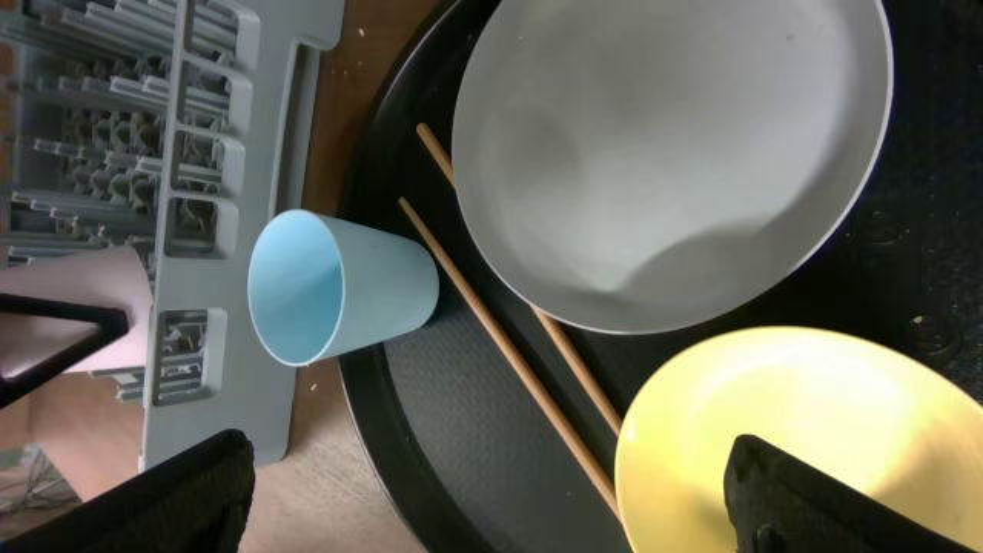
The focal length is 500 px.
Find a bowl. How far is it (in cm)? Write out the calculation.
Pixel: (670, 122)
Edge pixels: (455, 166), (871, 166)
Span in the image = 871 − 455 = 416 px
Actual span ≈ 18.1 cm
Depth = focal length × actual span ÷ span in the image = 500 × 18.1 ÷ 416 = 21.8 cm
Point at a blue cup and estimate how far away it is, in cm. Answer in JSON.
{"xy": [349, 283], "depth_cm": 22.6}
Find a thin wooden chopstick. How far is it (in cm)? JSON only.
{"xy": [435, 148], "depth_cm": 29.5}
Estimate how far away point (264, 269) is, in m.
0.27
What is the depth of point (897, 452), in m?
0.17
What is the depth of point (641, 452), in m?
0.19
